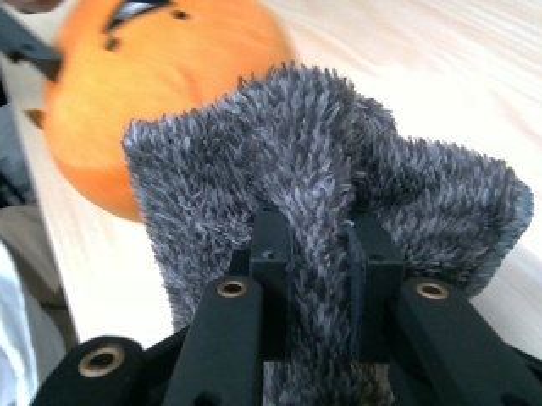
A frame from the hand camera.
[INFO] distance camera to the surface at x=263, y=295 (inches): 3
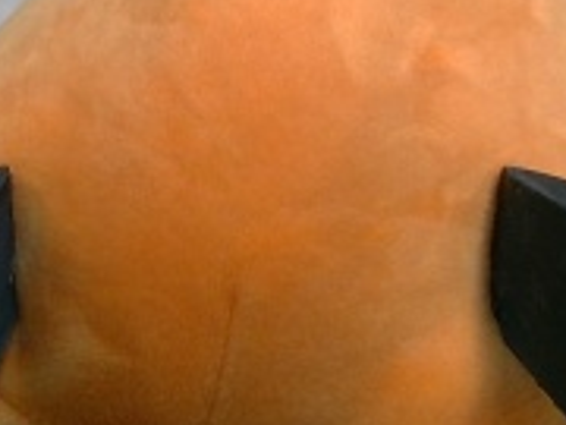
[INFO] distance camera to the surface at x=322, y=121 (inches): 3
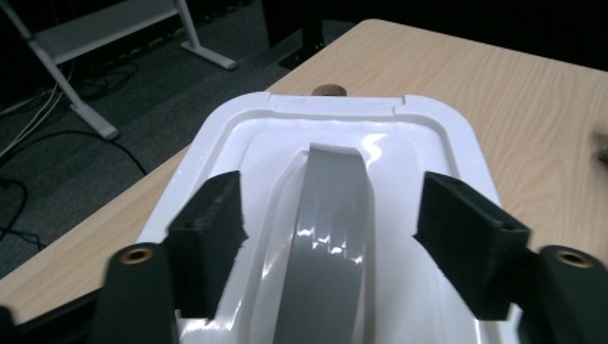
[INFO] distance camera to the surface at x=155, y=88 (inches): 70
